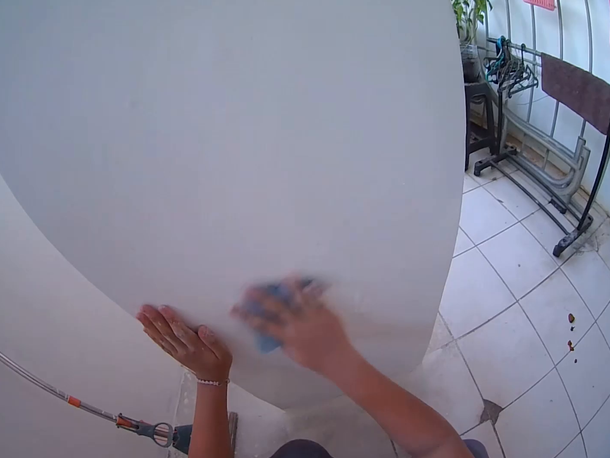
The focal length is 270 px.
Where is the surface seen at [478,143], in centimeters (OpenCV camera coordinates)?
(97.8, -48.5, 120.1)

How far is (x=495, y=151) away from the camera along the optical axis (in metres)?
1.290

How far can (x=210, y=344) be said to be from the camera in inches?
12.58

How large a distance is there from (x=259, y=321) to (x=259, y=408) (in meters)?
0.757

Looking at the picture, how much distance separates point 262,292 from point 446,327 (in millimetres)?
756

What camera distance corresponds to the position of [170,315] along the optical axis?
10.92 inches

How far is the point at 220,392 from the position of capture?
13.41 inches

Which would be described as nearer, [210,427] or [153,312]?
[153,312]

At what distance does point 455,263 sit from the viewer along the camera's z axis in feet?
3.084

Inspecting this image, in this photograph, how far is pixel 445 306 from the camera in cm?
81.6

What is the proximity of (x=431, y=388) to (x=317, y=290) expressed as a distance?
0.652m

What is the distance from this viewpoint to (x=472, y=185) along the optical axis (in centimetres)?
119.9

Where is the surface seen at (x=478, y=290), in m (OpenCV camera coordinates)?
(0.648, 0.222, 0.813)

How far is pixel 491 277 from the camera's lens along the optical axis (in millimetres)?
825

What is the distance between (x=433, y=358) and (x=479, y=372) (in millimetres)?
172

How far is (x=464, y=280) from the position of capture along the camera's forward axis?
867 mm

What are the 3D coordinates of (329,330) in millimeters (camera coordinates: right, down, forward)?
(32, 129, 320)

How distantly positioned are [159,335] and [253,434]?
764 millimetres

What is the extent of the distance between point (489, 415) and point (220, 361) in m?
0.775
